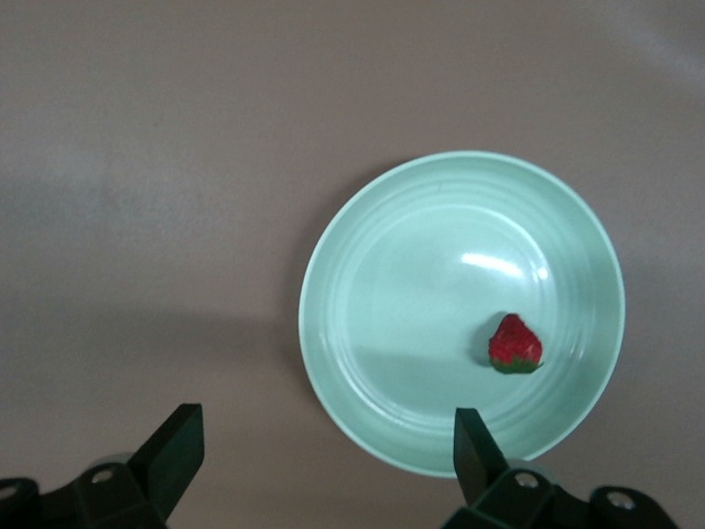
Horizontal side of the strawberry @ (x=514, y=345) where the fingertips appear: left
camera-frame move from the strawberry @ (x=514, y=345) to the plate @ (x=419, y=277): 5 centimetres left, 4 centimetres up and 2 centimetres forward
